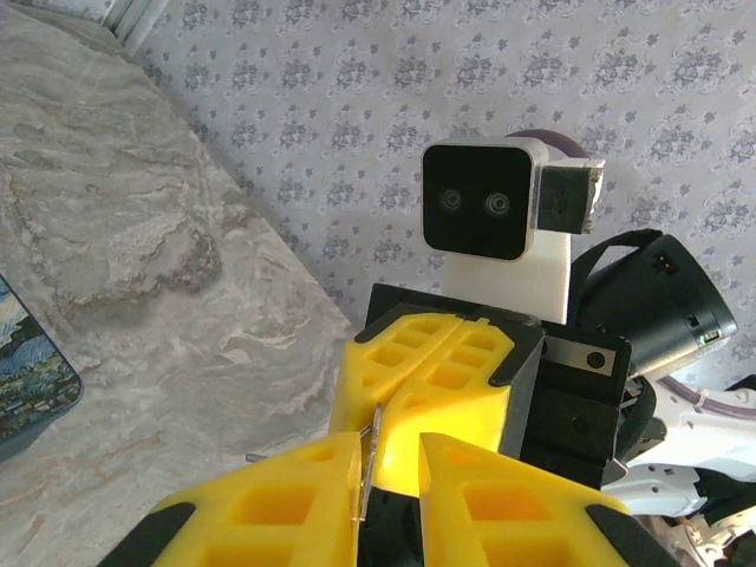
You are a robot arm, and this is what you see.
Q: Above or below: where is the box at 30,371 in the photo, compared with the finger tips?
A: The box at 30,371 appears above the finger tips in the photo.
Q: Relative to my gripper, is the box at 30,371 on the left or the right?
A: Going by the photo, left.
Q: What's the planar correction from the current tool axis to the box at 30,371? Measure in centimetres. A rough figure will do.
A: It's 22 cm to the left and 9 cm down in the gripper's frame.
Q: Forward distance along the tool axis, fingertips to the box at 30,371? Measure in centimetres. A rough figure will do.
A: About 15 cm, forward only.
